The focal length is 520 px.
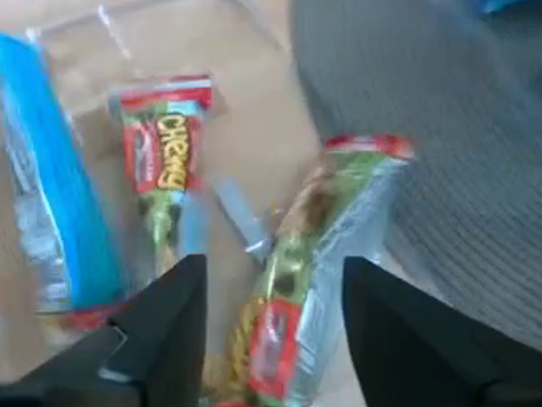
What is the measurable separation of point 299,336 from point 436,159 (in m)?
0.116

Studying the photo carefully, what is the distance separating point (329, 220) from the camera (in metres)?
0.193

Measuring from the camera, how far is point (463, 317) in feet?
0.262

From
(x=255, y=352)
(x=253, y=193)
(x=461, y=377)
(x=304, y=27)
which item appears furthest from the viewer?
(x=304, y=27)

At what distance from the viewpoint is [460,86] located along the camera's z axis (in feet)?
0.858

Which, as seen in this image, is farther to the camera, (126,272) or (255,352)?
(126,272)

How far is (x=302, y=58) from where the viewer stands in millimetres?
248

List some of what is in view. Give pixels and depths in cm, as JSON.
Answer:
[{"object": "round mat", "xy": [463, 135], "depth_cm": 25.2}]

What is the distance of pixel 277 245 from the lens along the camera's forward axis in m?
0.188

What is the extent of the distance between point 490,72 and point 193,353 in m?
0.239

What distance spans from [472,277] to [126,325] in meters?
0.188

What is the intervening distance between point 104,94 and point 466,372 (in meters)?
0.195

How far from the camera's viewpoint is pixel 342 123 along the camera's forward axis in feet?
0.786

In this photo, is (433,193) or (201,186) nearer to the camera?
(201,186)

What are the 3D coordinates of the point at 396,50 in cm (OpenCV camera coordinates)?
(6.2, -7.7, 26.1)

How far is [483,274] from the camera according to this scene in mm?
229

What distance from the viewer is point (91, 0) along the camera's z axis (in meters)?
0.234

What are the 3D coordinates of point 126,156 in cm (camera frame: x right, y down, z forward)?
(-5.8, -1.9, 20.2)
